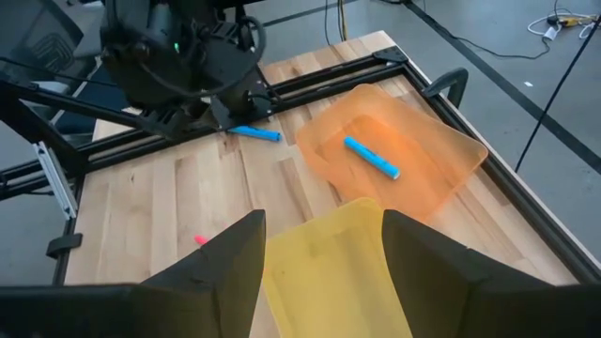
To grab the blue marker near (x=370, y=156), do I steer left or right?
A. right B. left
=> A. right
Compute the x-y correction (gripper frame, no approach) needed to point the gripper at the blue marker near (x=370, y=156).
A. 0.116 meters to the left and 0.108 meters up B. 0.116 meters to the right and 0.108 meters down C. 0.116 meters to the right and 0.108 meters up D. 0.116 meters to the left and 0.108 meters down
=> B. 0.116 meters to the right and 0.108 meters down
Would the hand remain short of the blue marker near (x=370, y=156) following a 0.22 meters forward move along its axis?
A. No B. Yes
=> B. Yes
